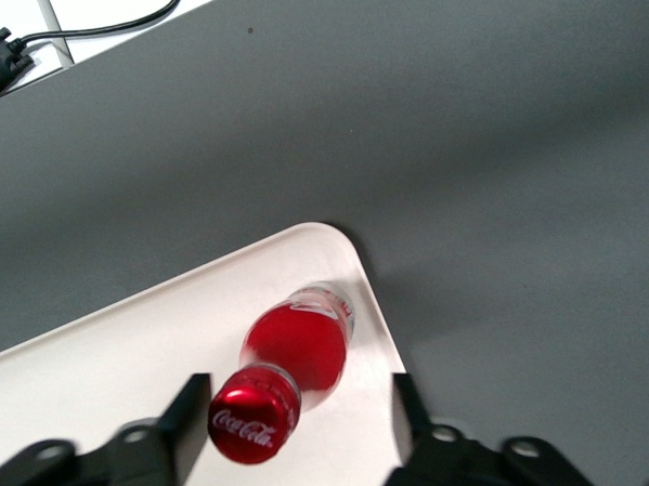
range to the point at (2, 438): 33.2 centimetres
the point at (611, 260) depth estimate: 29.6 centimetres
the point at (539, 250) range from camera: 30.0 centimetres
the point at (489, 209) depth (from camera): 30.3 centimetres
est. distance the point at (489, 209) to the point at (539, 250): 4.6 centimetres
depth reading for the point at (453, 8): 30.5 centimetres
